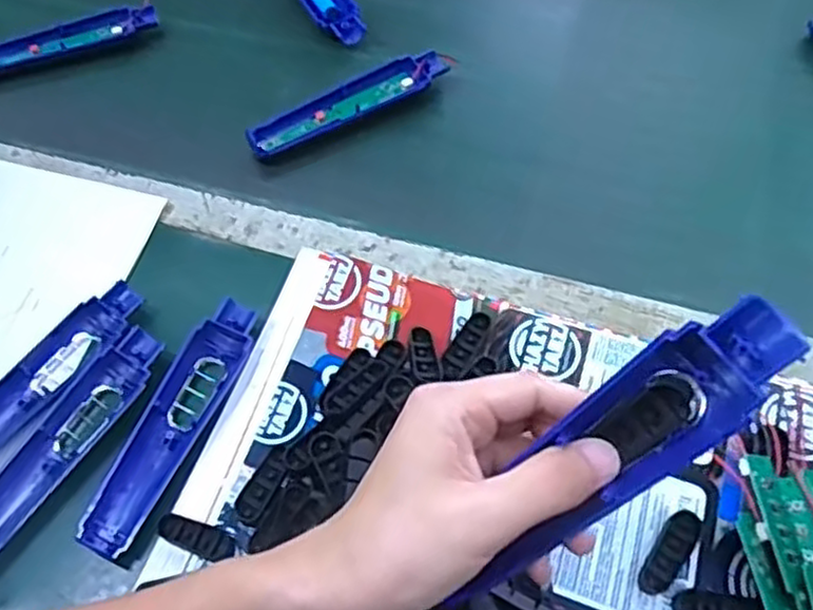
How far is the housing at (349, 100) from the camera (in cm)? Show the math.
Opposite edges: (250, 148), (448, 58)
True size ~ 17.6 cm
Size in pixels = sqrt((448 - 250)**2 + (148 - 58)**2) = 217 px
Focal length ~ 750 px
Distance from the camera = focal length * true size / size in pixels = 750 * 17.6 / 217 = 60.8 cm
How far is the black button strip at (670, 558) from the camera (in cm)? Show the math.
Opposite edges: (693, 513), (649, 595)
True size ~ 5.0 cm
Size in pixels = sqrt((693 - 649)**2 + (595 - 513)**2) = 93 px
Distance from the camera = focal length * true size / size in pixels = 750 * 5.0 / 93 = 40.3 cm
